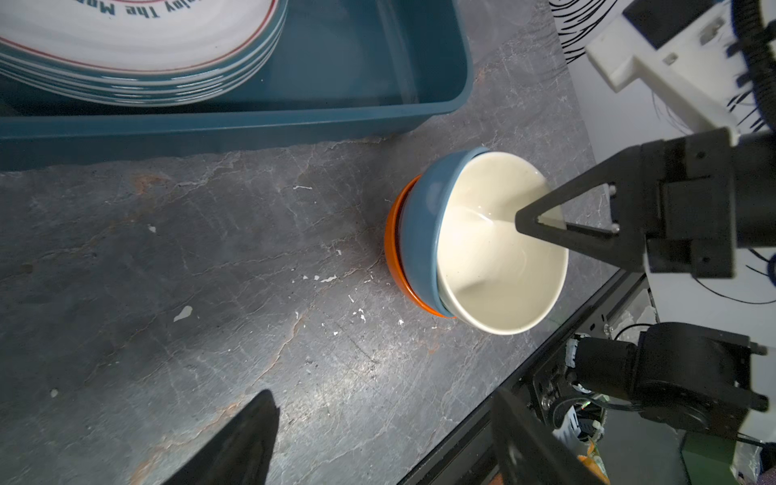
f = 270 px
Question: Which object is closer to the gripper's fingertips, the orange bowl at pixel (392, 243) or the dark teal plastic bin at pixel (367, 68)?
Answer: The orange bowl

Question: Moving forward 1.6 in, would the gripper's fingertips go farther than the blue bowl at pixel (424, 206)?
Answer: Nope

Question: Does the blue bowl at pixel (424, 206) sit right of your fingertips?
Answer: Yep

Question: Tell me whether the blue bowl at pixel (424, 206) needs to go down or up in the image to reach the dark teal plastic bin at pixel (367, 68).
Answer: Up

